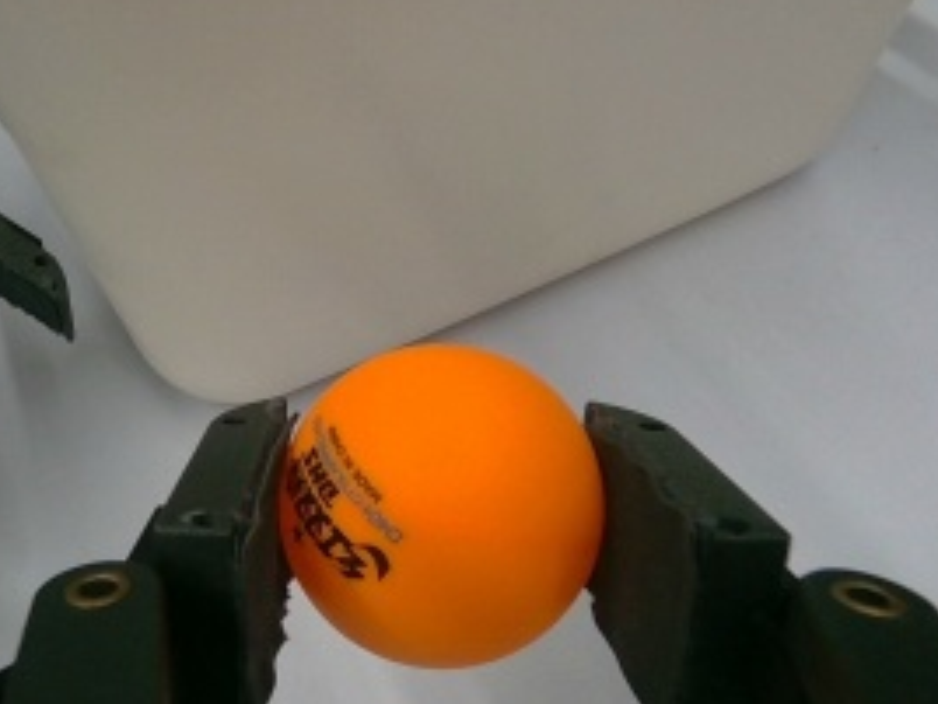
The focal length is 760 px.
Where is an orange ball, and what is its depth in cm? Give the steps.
Location: (439, 499)
Opposite edges: (326, 391), (554, 619)
Span in pixels = √((554 - 326)² + (619 - 391)²) = 322 px
Real span ≈ 3.2 cm
Distance = focal length × real span / span in pixels = 760 × 3.2 / 322 = 7.6 cm
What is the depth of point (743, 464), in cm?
20.7
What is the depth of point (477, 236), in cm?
19.9
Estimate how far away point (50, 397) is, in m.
0.24
